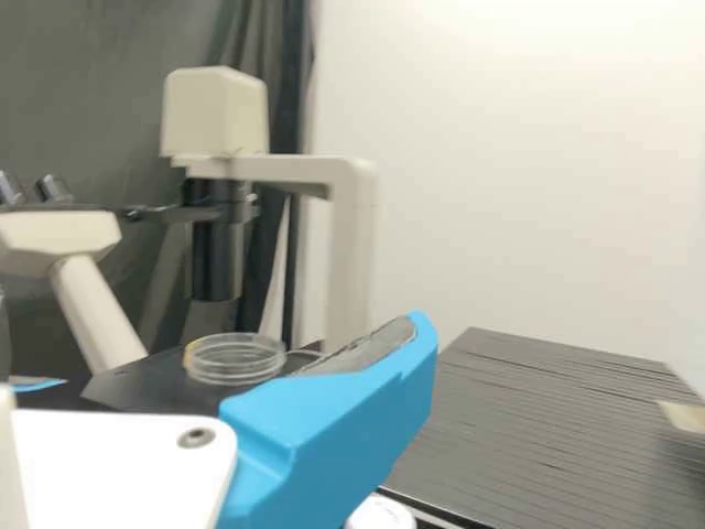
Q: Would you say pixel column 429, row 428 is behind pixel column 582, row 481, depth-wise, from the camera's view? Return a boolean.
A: True
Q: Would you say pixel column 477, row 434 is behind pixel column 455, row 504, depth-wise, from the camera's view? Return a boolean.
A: True
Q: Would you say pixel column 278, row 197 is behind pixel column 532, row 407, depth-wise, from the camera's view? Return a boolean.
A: True
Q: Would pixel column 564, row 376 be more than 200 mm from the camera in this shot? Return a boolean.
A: True
